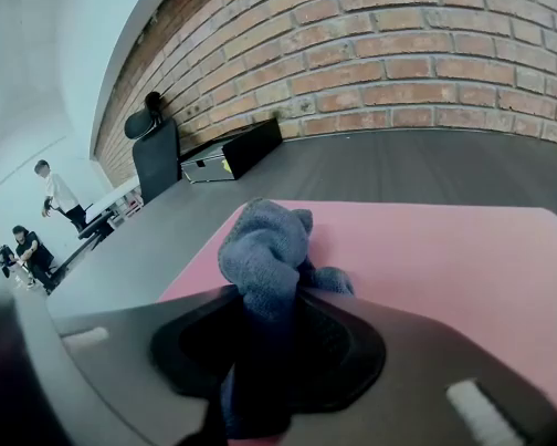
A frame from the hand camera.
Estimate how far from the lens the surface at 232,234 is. 11 centimetres, roughly.
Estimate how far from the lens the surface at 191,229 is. 25 centimetres, roughly.
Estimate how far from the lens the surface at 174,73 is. 46 centimetres, roughly.
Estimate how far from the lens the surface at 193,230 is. 24 centimetres, roughly.
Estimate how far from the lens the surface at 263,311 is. 8 centimetres, roughly.
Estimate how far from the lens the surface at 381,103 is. 31 centimetres, roughly.
